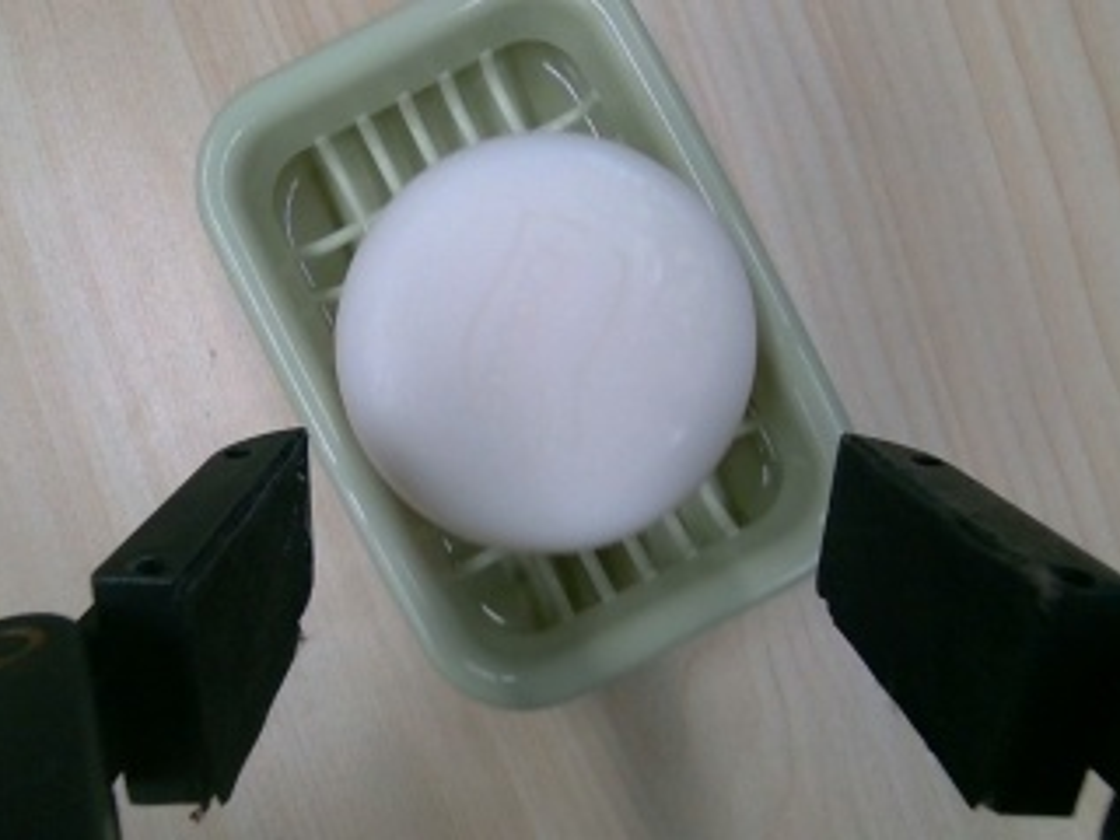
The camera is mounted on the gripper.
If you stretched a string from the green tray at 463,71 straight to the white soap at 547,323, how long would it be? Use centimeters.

approximately 7.0 cm

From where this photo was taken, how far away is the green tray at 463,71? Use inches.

approximately 5.9 in

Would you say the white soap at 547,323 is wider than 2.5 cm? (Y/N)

Y

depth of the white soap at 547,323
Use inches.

approximately 4.3 in

